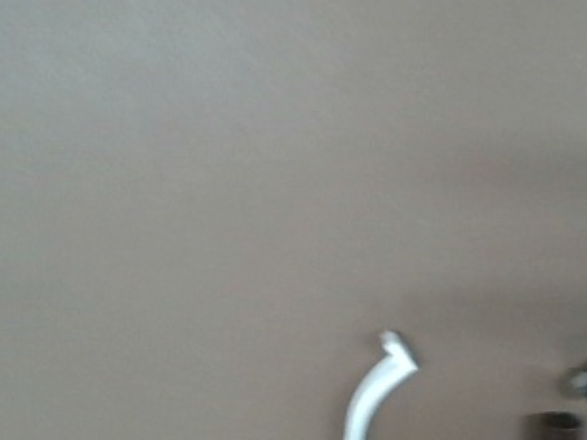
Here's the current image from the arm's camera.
Is the point at 530,10 at less than 0.2 m from the camera? Answer yes or no.
=> No.
What's the depth of the point at 237,372 in this frame (meters)? Just the number.
=> 0.551
Distance of the point at 385,153 from the lens (meters)? Just the number.
=> 0.514
How much is the distance from the point at 553,126 to the point at 420,149 (meters)? Just the number.
=> 0.094
Could you estimate how far the point at 553,126 is from the camera (meters)? Just the number.
=> 0.499
How far does the camera sit from the point at 404,149 (meters)? Just the number.
=> 0.512
What distance is the point at 420,149 from the camera at (meters)? Just the number.
=> 0.511
